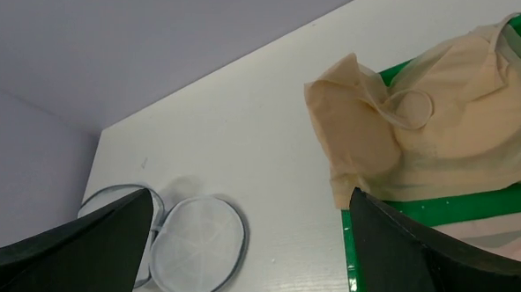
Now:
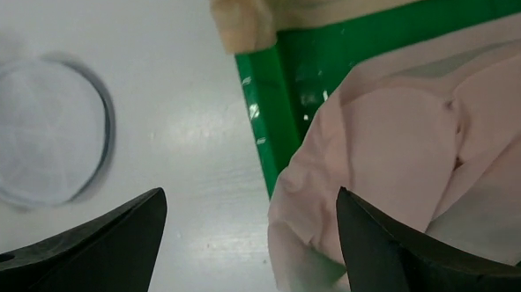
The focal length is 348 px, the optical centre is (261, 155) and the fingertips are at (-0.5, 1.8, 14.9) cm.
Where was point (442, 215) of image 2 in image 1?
out of view
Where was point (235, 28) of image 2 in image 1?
[344, 193]
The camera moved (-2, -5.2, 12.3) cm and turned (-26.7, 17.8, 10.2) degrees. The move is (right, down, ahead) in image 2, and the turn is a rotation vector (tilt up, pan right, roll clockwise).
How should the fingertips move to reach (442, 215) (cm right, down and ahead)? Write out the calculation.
In image 1: out of view, so can't triangulate
Estimated depth ~ 25.0 cm
Right of the camera ~ 13.2 cm
Down from the camera ~ 4.3 cm
From the fingertips = (right, down, depth) - fingertips = (13.2, 4.3, 25.0) - (-0.5, 1.8, 14.9) = (13.7, 2.5, 10.1) cm
Is that point where the fingertips would close? no
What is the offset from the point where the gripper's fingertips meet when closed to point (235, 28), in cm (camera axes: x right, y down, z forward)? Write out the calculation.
In image 1: (344, 193)
Lens distortion: small, but the shift is too small to rely on once the turn is undone
Estimated depth ~ 23.2 cm
Right of the camera = (x - centre x) * depth / focal length = (235 - 261) * 23.2 / 348 = -1.7 cm
Down from the camera = (y - centre y) * depth / focal length = (28 - 155) * 23.2 / 348 = -8.5 cm
From the fingertips = (right, down, depth) - fingertips = (-1.7, -8.5, 23.2) - (-0.5, 1.8, 14.9) = (-1.2, -10.3, 8.3) cm
Is that point where the fingertips would close? no
